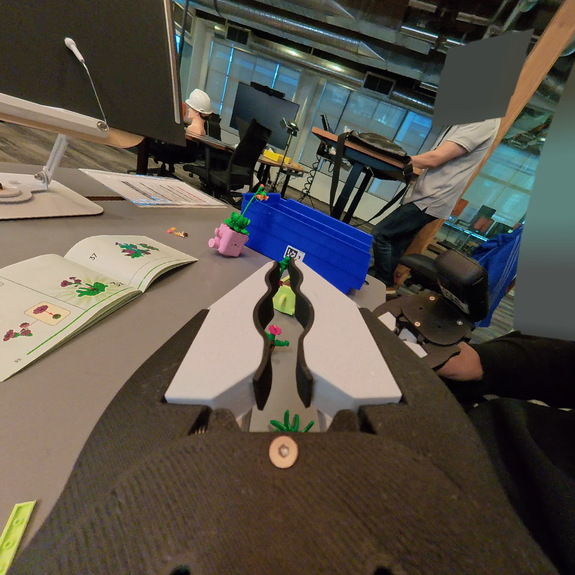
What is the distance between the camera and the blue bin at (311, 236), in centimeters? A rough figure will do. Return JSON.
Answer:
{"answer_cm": 47}
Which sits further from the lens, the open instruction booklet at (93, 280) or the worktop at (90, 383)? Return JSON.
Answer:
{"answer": "open instruction booklet"}
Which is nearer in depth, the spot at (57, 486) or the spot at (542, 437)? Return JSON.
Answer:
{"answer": "spot at (57, 486)"}
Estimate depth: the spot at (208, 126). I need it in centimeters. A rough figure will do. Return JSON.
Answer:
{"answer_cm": 348}
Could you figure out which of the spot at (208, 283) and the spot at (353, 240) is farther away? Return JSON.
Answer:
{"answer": "spot at (353, 240)"}
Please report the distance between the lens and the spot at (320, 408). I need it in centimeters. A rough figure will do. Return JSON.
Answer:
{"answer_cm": 8}
